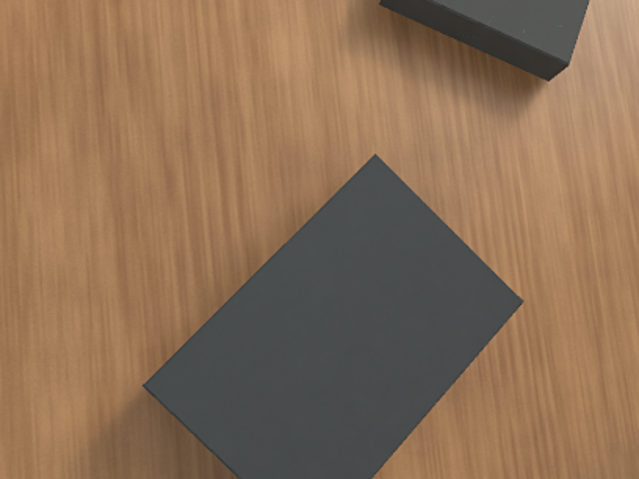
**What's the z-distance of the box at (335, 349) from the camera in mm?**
Around 256 millimetres

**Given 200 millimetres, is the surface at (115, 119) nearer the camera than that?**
No

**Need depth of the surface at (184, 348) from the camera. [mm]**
Around 249 millimetres

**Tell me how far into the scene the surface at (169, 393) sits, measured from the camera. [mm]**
Around 246 millimetres

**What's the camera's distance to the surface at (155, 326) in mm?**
Around 278 millimetres

